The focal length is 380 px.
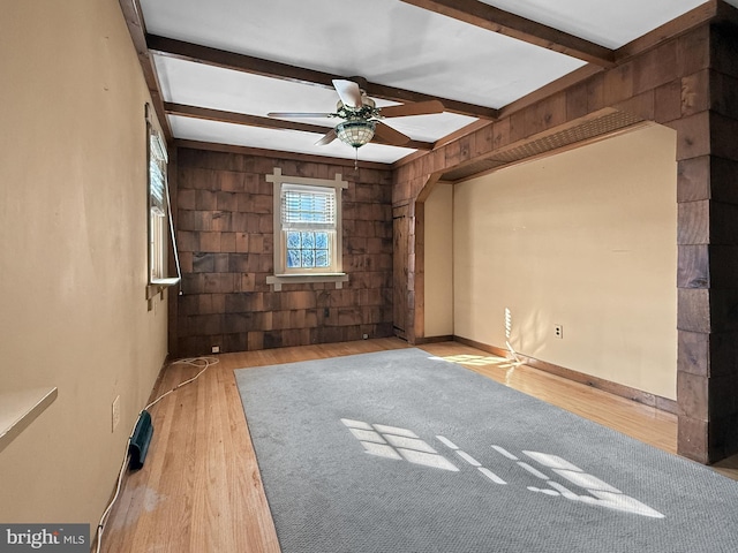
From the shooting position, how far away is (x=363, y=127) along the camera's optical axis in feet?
9.26

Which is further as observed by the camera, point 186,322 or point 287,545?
point 186,322

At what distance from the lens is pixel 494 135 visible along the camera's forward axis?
369cm

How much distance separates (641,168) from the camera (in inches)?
123

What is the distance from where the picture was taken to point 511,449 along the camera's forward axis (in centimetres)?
232

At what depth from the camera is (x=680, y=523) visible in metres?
1.65

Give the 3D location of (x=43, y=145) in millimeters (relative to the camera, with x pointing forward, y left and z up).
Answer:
(1104, 954, 383)

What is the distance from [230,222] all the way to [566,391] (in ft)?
13.5

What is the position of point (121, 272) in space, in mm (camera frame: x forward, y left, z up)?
(2035, 1335, 22)

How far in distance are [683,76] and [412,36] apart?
1.63 m

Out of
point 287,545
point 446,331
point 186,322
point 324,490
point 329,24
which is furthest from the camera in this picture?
point 446,331

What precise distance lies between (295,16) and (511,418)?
9.88ft

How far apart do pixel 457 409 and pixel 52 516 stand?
8.04 feet

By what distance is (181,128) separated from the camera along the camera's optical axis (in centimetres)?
404

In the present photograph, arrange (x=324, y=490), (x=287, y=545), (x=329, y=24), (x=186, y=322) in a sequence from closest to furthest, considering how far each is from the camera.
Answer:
(x=287, y=545), (x=324, y=490), (x=329, y=24), (x=186, y=322)

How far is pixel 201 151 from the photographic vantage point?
458 cm

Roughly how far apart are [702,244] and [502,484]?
68.7 inches

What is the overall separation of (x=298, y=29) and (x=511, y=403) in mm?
3097

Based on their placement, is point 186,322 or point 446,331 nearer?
point 186,322

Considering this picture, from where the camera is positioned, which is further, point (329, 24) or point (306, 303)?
point (306, 303)

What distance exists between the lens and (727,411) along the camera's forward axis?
2.20 metres

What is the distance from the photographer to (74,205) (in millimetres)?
1349

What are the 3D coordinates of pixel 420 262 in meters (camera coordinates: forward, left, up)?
(5.17, -0.70, 0.20)
